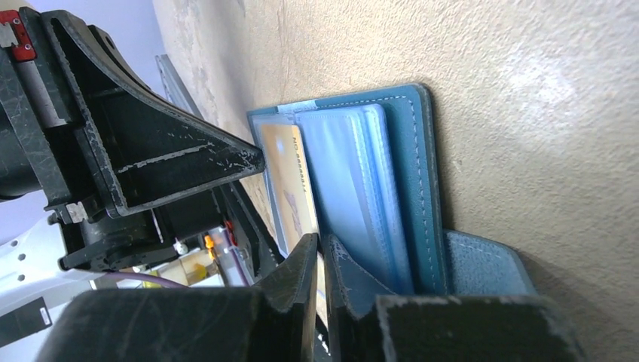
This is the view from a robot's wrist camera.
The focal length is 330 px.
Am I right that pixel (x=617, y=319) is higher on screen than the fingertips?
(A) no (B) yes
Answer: (A) no
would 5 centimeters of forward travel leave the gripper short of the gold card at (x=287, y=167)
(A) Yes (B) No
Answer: (B) No
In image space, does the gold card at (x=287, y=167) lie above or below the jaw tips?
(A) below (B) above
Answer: (B) above
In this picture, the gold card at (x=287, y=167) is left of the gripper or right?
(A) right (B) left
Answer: (B) left
